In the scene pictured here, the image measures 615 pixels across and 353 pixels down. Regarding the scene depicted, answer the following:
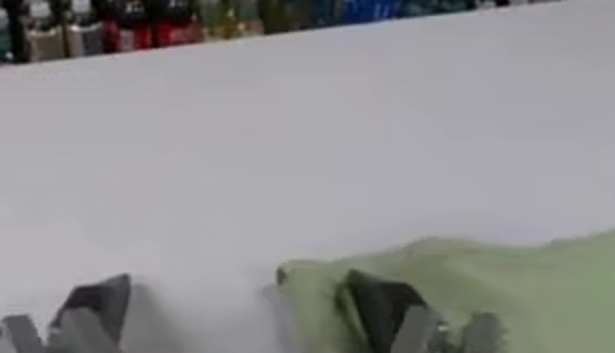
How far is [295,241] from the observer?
10.50 inches

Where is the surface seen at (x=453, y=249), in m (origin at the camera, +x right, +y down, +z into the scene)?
(0.054, 0.028, 0.268)

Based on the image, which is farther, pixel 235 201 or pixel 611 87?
pixel 611 87

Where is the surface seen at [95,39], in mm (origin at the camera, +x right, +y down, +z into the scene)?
(-354, -228, 1054)

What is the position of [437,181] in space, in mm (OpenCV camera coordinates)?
(56, 2, 309)

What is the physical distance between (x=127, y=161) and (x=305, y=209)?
0.283 feet

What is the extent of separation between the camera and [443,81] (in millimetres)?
389

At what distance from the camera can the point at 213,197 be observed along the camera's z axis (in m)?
0.28

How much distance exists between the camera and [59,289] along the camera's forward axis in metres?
0.23

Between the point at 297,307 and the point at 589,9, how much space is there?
365 mm

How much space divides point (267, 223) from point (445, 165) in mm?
95

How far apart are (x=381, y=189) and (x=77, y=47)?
34.74 inches

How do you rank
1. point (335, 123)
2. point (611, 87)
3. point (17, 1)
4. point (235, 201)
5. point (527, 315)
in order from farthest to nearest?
point (17, 1)
point (611, 87)
point (335, 123)
point (235, 201)
point (527, 315)

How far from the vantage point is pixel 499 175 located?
1.041 ft

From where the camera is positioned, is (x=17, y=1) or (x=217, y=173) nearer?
(x=217, y=173)

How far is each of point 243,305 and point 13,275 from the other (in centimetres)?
8.7

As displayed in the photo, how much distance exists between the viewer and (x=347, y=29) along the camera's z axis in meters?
0.44

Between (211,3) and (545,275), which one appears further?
(211,3)

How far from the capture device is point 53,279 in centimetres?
23.6

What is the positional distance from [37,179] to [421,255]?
16.6 cm

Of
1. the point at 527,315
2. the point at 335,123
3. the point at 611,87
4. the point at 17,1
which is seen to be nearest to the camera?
the point at 527,315

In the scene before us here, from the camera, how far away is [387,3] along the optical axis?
1.24 metres

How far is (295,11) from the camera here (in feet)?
3.71
